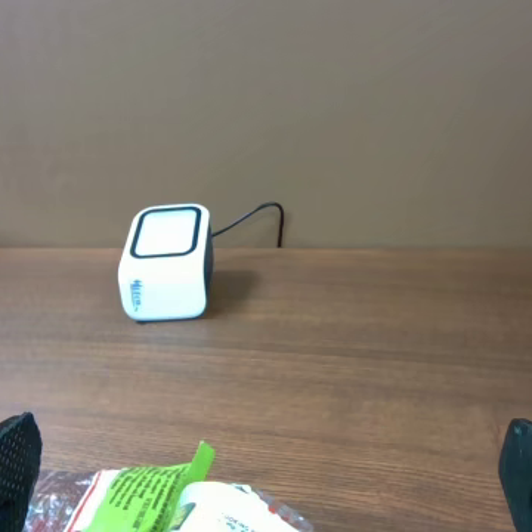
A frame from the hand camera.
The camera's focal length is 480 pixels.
Vertical misalignment, gripper frame, to the green packet: how much and which way? Give it in cm. Return JSON. Use signs: + is down. Answer: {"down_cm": 15.5}
Along the approach vector, what's the offset from the TCP to the green packet? Give it in cm. Return JSON. Answer: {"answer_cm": 10.9}
Should you shift left or right to be lined up with the green packet? Return JSON. Answer: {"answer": "left"}
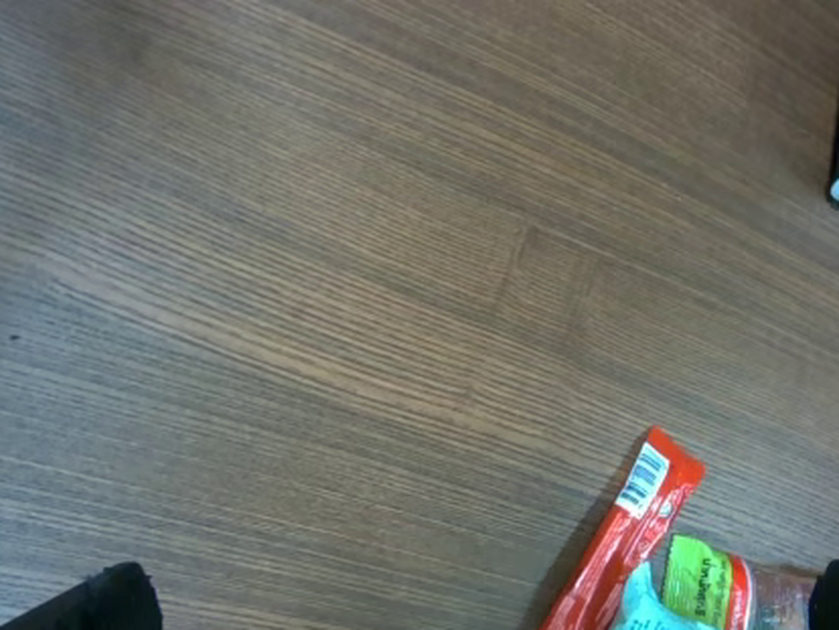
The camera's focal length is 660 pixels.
Along the approach vector, what's the offset from the TCP to the packet located at x=663, y=477? Give it in cm. Return JSON. Answer: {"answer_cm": 18.3}
Should you shift left or right to be lined up with the packet located at x=663, y=477? Return JSON. Answer: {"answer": "right"}
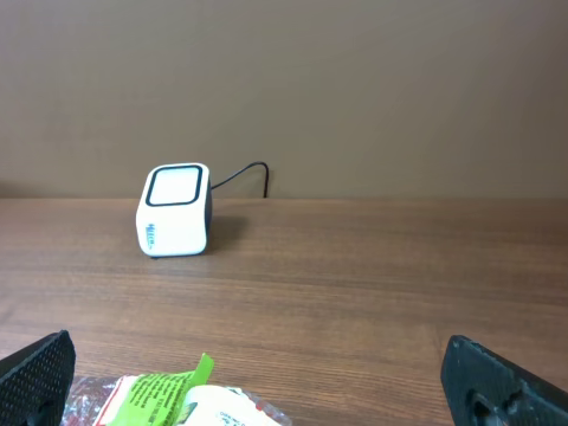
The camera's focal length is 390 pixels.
Along the approach vector, what's the offset from the TCP to the green packet? Give it in cm. Return JSON. Answer: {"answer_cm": 10.7}
Should you shift left or right to be lined up with the green packet? Return JSON. Answer: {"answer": "left"}
